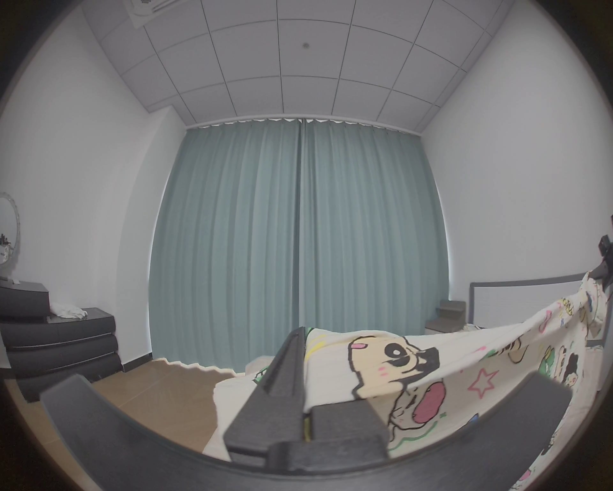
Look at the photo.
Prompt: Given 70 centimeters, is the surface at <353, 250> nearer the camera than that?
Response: no

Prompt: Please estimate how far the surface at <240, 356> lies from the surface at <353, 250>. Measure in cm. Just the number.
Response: 145.8

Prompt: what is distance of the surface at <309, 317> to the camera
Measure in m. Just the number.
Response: 1.368

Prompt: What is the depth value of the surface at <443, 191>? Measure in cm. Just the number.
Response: 161.5

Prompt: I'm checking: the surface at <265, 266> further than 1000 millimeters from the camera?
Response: yes

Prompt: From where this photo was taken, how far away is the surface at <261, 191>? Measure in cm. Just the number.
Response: 156.5

